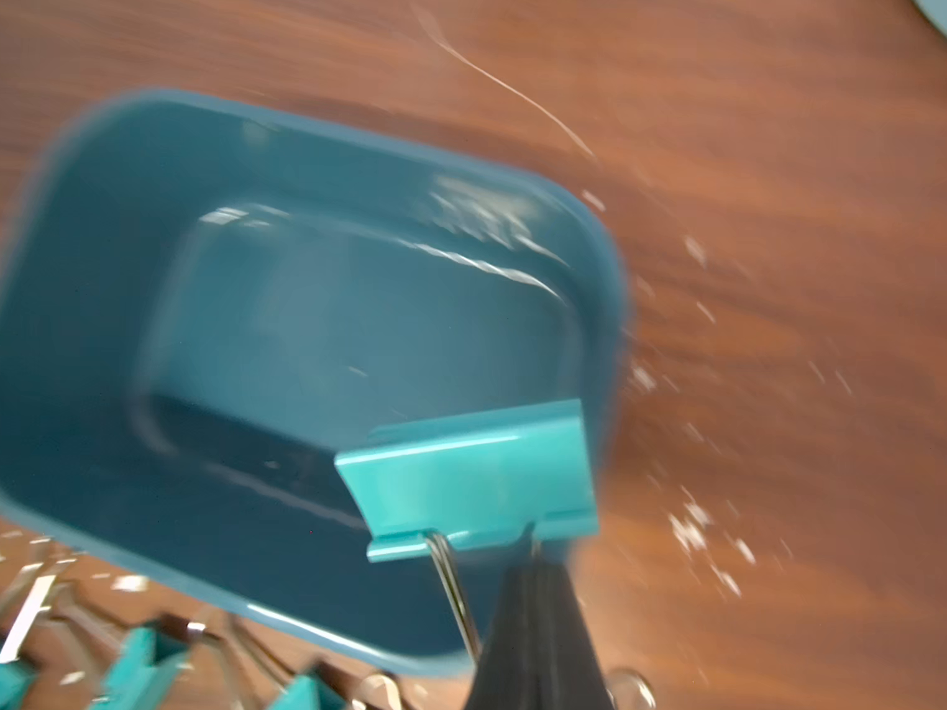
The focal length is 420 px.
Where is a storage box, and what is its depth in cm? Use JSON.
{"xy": [30, 249], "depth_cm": 17.9}
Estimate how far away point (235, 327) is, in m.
0.228
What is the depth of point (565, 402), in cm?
9.6
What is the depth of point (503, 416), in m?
0.096
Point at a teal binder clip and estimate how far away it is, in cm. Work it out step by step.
Pixel: (468, 476)
Edge pixels: (354, 499), (590, 465)
Apparent span = sqrt((590 - 354)**2 + (499 - 465)**2) = 238 px
Real span ~ 5.4 cm
Distance from the camera = focal length * real span / apparent span = 420 * 5.4 / 238 = 9.5 cm
